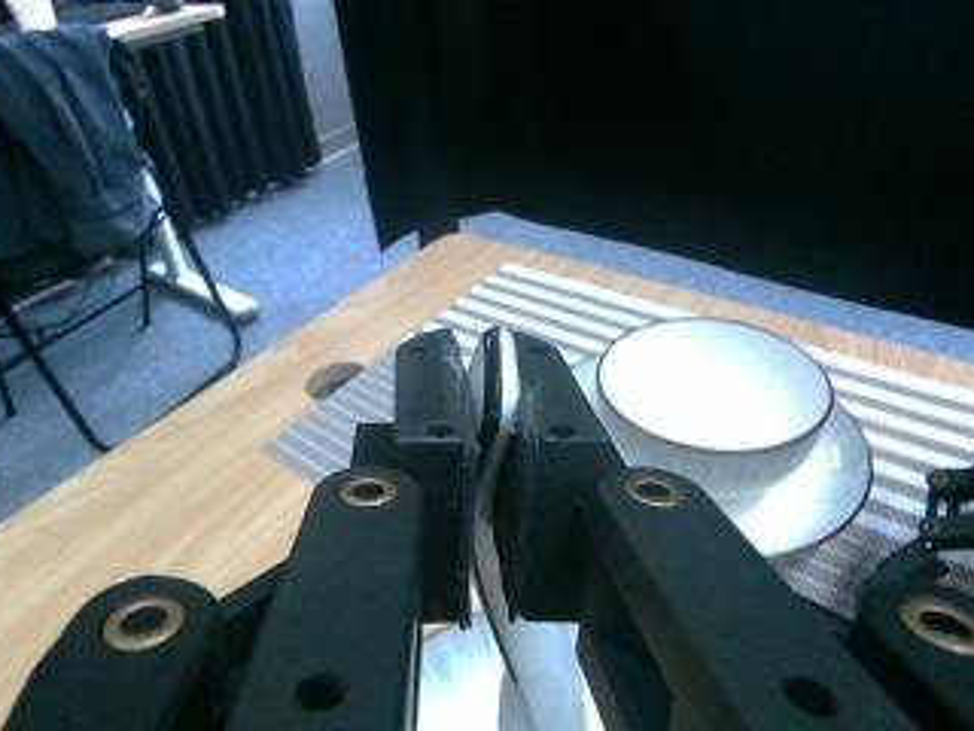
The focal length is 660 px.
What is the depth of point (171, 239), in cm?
190.2
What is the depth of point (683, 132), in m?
1.295
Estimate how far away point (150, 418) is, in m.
1.490
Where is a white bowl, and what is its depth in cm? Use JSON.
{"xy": [716, 394], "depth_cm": 38.6}
